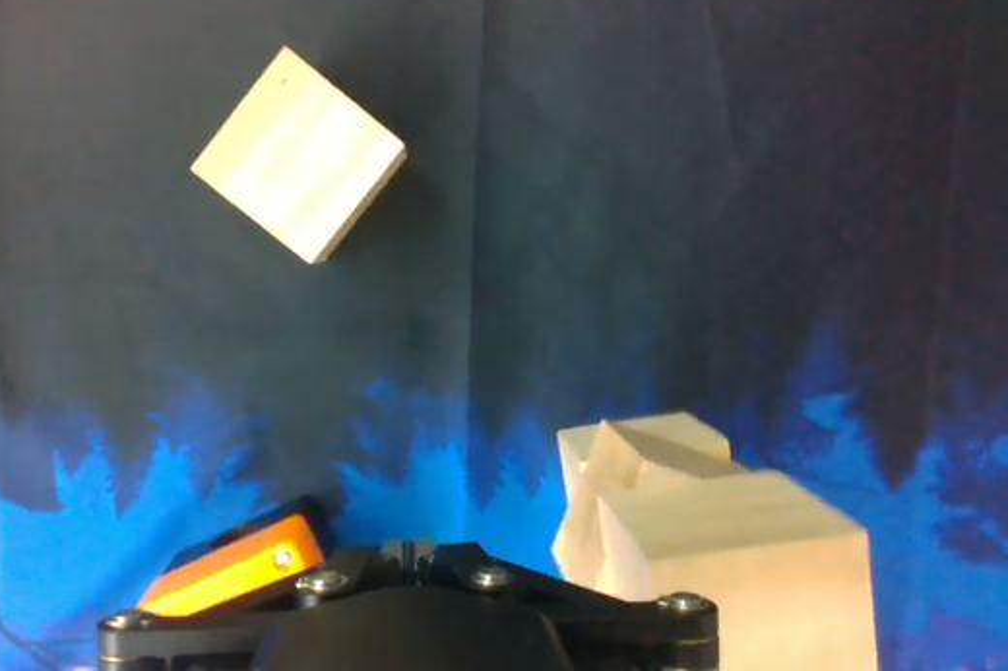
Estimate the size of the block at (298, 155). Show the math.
Real size: about 6.2 cm
Endpoints: (237, 107), (365, 208)
Apparent size = sqrt((365 - 237)^2 + (208 - 107)^2) = 163 px
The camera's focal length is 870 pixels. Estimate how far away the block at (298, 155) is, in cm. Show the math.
Depth = focal length * real size / apparent size = 870 * 6.2 / 163 = 33.1 cm
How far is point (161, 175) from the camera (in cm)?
39.6
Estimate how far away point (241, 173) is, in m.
0.34
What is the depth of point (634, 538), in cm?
25.0
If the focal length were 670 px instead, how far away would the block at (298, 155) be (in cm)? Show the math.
Depth = focal length * real size / apparent size = 670 * 6.2 / 163 = 25.5 cm
